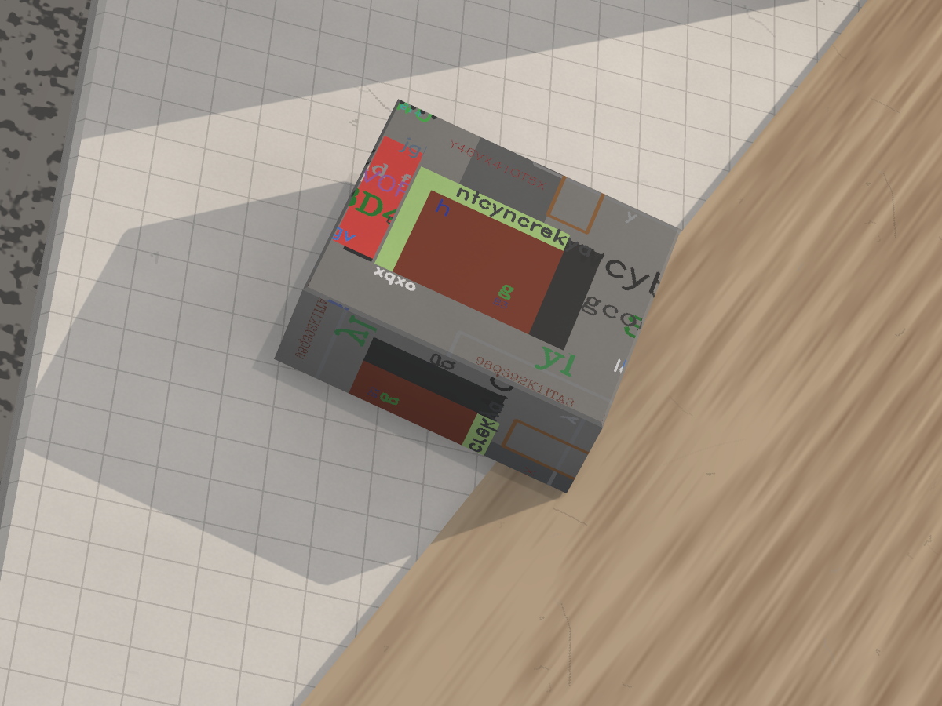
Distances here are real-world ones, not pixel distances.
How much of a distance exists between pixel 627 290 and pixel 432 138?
0.204 feet

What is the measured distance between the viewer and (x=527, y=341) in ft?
2.63

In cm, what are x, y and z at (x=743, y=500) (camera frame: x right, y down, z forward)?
(6.7, 3.6, 82.9)

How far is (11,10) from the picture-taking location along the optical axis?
1868mm

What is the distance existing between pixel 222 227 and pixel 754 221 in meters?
0.15

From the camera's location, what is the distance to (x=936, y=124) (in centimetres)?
93.4

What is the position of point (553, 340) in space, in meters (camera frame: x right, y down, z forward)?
(0.020, -0.003, 0.804)

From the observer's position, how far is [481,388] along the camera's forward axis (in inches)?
31.33

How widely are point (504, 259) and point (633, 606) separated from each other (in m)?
0.09

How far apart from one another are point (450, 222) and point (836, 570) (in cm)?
12.7

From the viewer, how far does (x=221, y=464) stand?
0.79m

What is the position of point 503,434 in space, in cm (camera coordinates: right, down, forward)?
(0.8, 2.0, 80.5)

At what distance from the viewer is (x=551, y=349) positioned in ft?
2.63

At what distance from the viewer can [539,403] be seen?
793 millimetres

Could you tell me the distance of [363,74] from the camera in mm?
883

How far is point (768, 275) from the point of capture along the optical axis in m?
0.88

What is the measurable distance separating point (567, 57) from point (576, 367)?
0.452 ft
